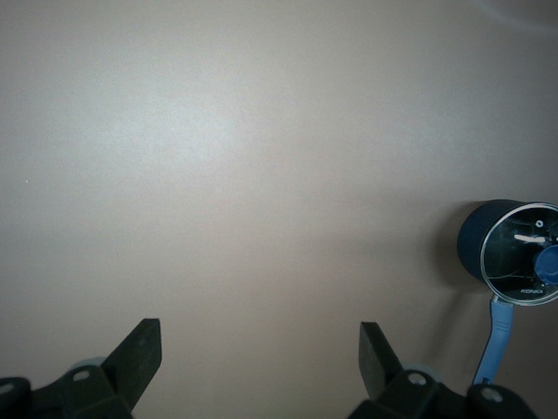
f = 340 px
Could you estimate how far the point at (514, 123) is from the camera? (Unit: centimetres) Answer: 59.5
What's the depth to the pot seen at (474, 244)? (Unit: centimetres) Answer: 56.4
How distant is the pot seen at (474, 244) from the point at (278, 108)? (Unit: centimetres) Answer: 40.7
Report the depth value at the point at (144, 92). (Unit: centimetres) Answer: 58.9
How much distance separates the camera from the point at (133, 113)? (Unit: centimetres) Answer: 59.5
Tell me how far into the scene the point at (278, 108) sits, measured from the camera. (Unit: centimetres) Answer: 59.3
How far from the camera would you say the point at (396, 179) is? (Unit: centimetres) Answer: 61.0
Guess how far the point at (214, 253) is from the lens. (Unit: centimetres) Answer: 63.2
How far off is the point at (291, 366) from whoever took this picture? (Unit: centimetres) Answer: 66.7
